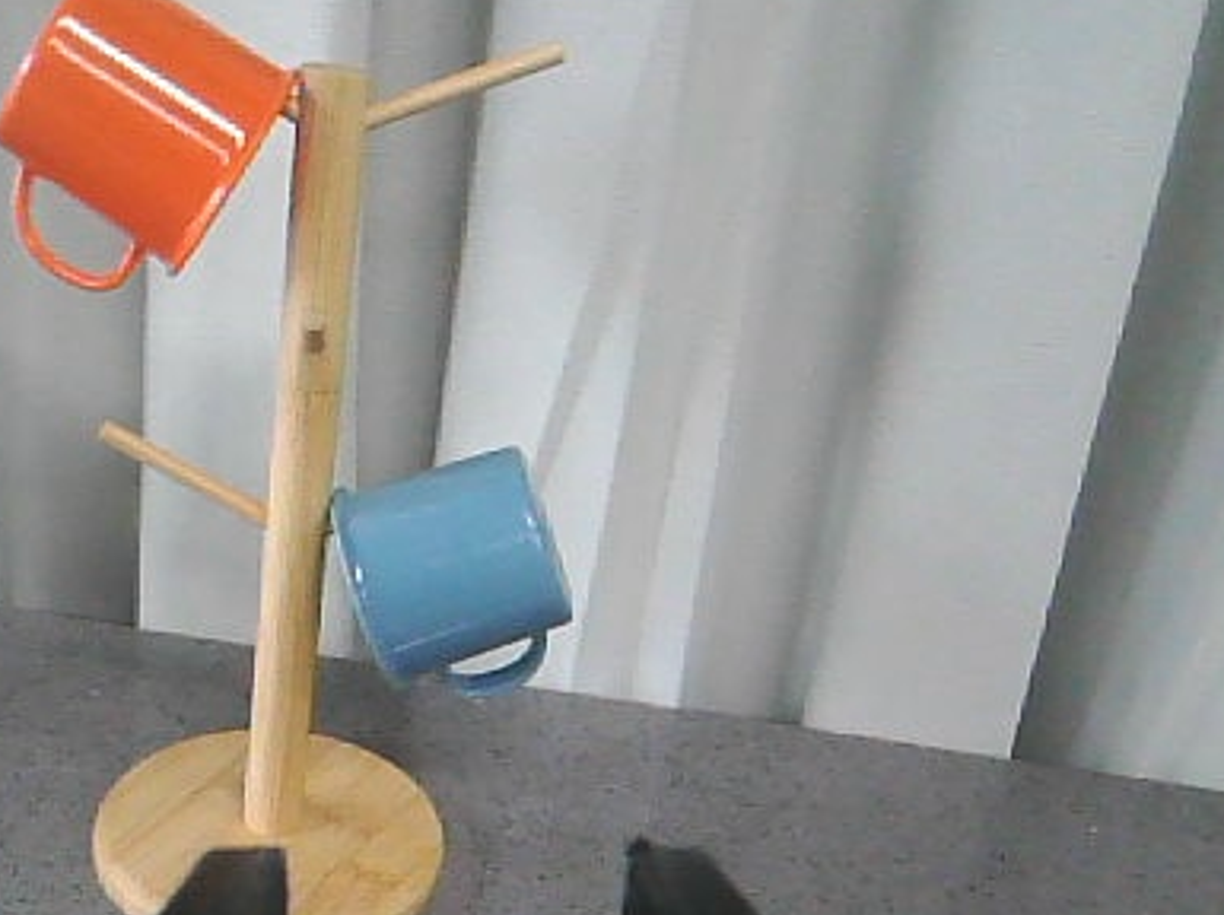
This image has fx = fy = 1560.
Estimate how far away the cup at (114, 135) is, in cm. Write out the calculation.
Physical span ~ 6.9 cm
Edges: (17, 74), (222, 204)
Apparent span = sqrt((222 - 17)**2 + (204 - 74)**2) = 243 px
Depth = focal length * physical span / apparent span = 1560 * 6.9 / 243 = 44.3 cm
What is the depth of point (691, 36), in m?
0.59
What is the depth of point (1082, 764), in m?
0.74
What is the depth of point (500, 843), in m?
0.62
